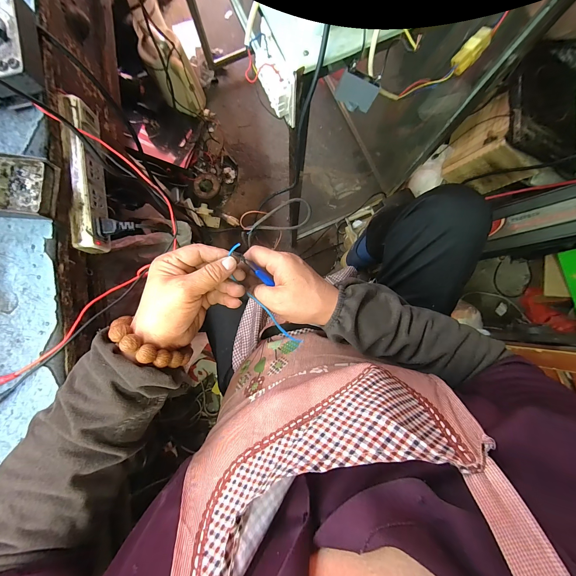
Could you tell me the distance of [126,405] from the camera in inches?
9.99

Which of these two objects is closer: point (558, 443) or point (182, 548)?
point (558, 443)

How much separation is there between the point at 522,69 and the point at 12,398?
1.349m

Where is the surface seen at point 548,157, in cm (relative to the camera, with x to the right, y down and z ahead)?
(77.0, -38.4, 76.6)

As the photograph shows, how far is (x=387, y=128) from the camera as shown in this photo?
45.15 inches

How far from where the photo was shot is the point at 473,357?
1.012ft

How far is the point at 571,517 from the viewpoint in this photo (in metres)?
0.140

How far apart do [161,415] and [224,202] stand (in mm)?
908

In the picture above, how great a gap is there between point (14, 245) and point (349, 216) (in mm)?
862

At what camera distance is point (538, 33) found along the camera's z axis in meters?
0.420

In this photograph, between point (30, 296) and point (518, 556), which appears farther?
point (30, 296)

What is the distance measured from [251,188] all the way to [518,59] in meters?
0.899

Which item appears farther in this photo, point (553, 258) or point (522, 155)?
point (553, 258)

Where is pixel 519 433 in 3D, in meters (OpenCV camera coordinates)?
(0.153, 0.097, 0.172)

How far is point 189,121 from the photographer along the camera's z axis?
1.136 m

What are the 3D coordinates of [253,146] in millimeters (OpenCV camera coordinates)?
(-155, -638, 1171)

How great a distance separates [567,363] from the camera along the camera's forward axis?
387 millimetres

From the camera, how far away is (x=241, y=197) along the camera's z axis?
3.770 ft

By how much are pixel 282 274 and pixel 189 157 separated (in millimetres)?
1033

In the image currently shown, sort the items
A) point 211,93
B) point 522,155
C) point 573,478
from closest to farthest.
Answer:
point 573,478
point 522,155
point 211,93

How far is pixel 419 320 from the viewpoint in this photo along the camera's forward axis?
1.066 feet

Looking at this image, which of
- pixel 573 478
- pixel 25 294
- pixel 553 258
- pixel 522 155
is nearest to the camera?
pixel 573 478

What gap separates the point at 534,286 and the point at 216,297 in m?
1.285
